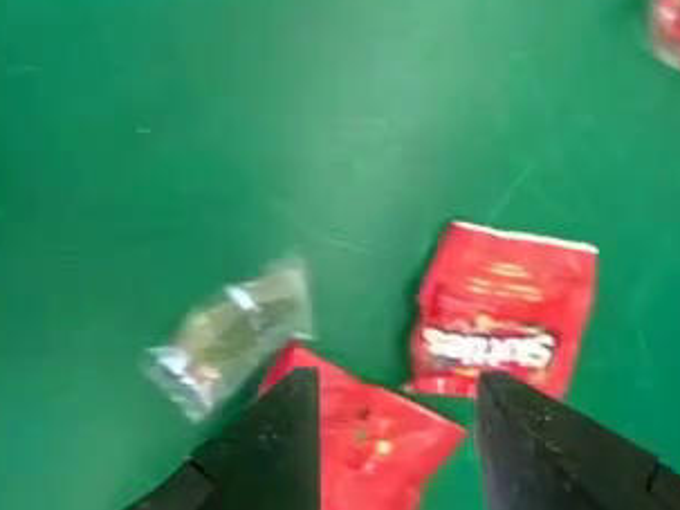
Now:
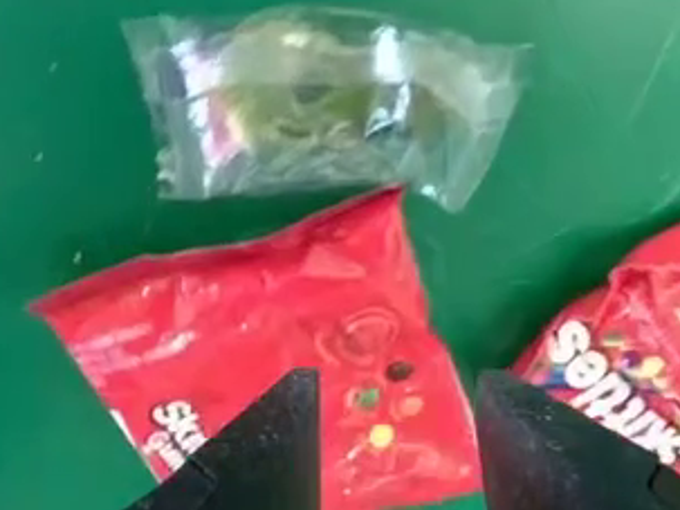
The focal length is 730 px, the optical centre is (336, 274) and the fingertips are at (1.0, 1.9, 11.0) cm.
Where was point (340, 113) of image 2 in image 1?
[241, 334]
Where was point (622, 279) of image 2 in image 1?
[432, 294]
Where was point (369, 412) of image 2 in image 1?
[365, 441]
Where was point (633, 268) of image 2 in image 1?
[432, 285]
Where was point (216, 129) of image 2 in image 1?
[198, 379]
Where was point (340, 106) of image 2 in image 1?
[239, 331]
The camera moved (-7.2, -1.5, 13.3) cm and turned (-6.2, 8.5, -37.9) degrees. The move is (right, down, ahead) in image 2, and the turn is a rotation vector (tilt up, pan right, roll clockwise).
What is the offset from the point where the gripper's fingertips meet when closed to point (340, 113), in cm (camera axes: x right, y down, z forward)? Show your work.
Match in image 1: (241, 334)
Lens distortion: small
Without the rotation = (241, 334) rotated by (6.2, -8.5, 37.9) degrees = (143, 152)
Shift in x = 143 − 340 = -197 px
Pixels from centre = 143 − 336 = -193 px
Depth = (focal length × move right − pixels from centre × move ahead) / shift = (730 × (-7.2) − (-193) × 13.3) / (-197) = (-5256 − (-2566.9)) / (-197) = -2689.1 / (-197) = 13.7 cm
Right of the camera = (x − centre x) × depth / focal length = (340 − 336) × 13.7 / 730 = 0.1 cm
Down from the camera = (y − centre y) × depth / focal length = (113 − 274) × 13.7 / 730 = -3.0 cm
Offset = (right, down, depth) − fingertips = (0.1, -3.0, 13.7) − (1.0, 1.9, 11.0) = (-0.9, -4.9, 2.7) cm
If I closed now, would that point be between the fingertips? no
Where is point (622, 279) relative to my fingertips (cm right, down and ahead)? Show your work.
Match in image 1: (432, 294)
Lens distortion: small
Without the rotation = (432, 294) rotated by (6.2, -8.5, 37.9) degrees = (324, 240)
Shift in x = 324 − 622 = -298 px
Pixels from centre = 324 − 336 = -12 px
Depth = (focal length × move right − pixels from centre × move ahead) / shift = (730 × (-7.2) − (-12) × 13.3) / (-298) = (-5256 − (-159.6)) / (-298) = -5096.4 / (-298) = 17.1 cm
Right of the camera = (x − centre x) × depth / focal length = (622 − 336) × 17.1 / 730 = 6.7 cm
Down from the camera = (y − centre y) × depth / focal length = (279 − 274) × 17.1 / 730 = 0.1 cm
Offset = (right, down, depth) − fingertips = (6.7, 0.1, 17.1) − (1.0, 1.9, 11.0) = (5.7, -1.8, 6.1) cm
If I closed now, would that point be between the fingertips? no
